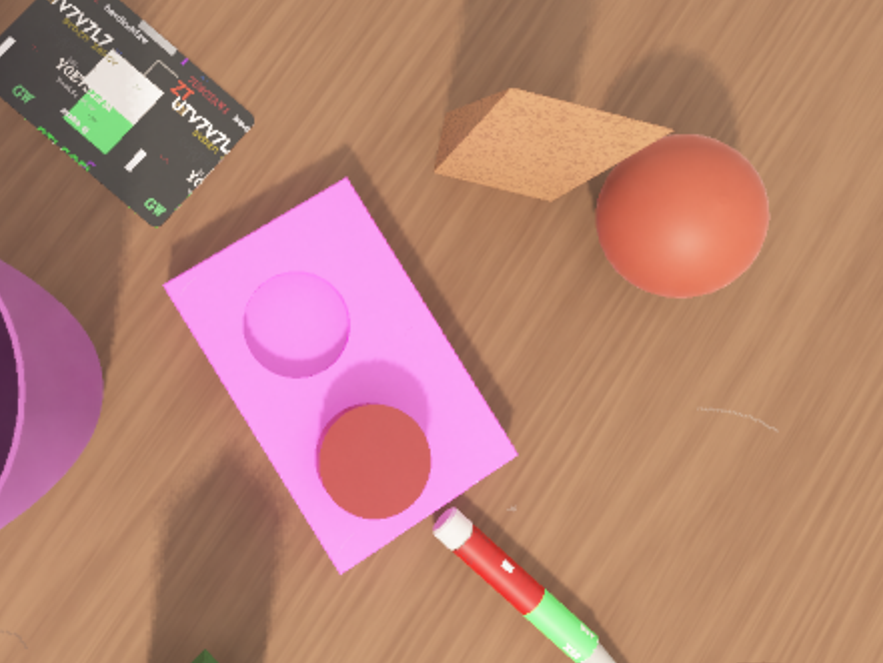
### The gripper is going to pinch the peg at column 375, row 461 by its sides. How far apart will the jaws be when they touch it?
~3.6 centimeters

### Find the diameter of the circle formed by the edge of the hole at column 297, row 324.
~3.6 centimeters

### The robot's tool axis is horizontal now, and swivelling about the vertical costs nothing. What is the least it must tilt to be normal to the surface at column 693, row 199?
~71 degrees

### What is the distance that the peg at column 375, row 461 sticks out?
~1.6 centimeters

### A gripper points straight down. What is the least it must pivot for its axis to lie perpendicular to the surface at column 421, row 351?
~0 degrees

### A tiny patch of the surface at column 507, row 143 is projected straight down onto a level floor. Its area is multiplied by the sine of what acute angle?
~0 degrees

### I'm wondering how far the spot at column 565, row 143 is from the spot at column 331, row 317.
~9.9 centimeters

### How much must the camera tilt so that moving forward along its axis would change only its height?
~13 degrees

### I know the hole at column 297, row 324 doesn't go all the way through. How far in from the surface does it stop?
~0.7 centimeters

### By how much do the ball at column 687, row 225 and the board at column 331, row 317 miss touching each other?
~6.3 centimeters

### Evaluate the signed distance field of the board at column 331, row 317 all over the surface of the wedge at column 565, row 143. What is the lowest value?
~3.2 centimeters

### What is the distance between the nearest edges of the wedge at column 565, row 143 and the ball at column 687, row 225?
~0.9 centimeters

